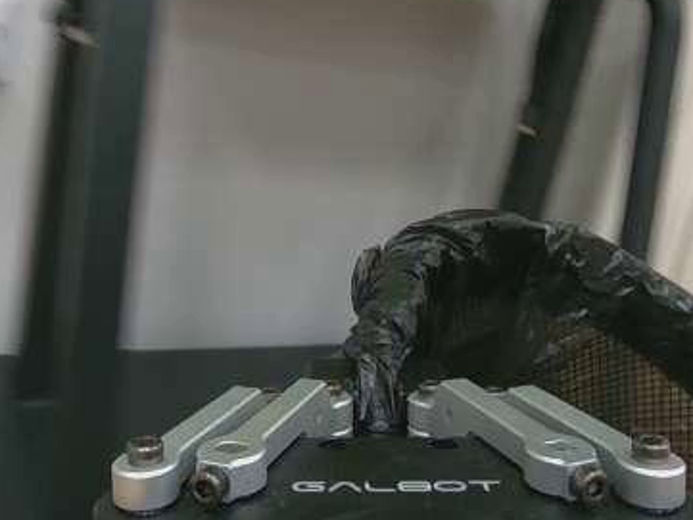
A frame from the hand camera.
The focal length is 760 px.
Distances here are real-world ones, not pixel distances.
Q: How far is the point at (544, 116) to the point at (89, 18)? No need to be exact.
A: 54 cm
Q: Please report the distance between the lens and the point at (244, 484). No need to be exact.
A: 15 cm
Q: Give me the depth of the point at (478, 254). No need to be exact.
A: 28 cm
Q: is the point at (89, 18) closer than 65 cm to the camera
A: yes
